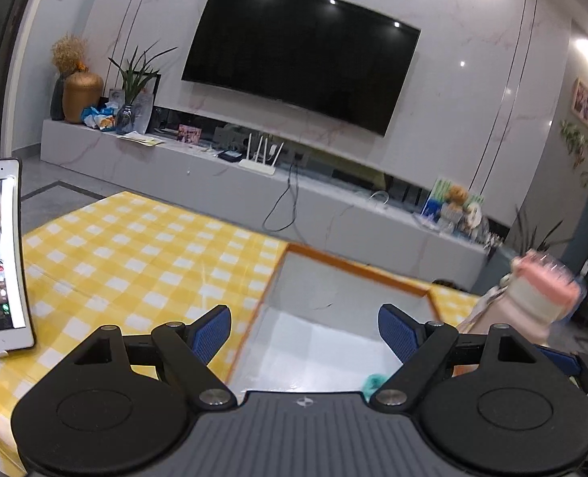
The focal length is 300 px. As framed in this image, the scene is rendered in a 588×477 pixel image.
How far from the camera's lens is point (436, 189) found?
1678 mm

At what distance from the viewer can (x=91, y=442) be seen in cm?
3.8

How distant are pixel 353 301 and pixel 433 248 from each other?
1.359 m

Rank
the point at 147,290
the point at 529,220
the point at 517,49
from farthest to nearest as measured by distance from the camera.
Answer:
the point at 529,220, the point at 517,49, the point at 147,290

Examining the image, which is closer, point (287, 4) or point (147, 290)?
point (147, 290)

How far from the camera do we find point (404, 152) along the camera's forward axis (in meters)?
1.634

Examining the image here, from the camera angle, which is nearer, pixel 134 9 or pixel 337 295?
pixel 337 295

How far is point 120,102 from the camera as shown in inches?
63.25

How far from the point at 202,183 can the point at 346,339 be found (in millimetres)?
1349

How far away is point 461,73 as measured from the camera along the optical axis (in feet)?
4.581

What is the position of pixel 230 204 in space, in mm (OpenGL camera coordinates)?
(-341, 183, -1585)

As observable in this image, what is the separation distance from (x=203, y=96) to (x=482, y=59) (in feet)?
5.714

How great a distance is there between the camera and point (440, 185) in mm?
1667

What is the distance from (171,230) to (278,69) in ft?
4.154

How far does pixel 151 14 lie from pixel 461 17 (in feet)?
6.450

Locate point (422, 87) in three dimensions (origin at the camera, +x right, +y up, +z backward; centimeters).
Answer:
(73.5, 88.2, -146.8)

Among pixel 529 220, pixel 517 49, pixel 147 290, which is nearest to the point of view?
pixel 147 290

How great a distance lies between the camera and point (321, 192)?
152.9cm

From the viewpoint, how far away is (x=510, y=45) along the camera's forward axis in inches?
49.11

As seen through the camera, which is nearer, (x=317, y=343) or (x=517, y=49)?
(x=317, y=343)

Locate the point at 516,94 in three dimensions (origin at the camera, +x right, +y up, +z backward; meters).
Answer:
(1.435, 0.942, -1.380)

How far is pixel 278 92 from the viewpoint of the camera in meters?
1.490

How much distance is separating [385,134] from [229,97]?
3.029 ft
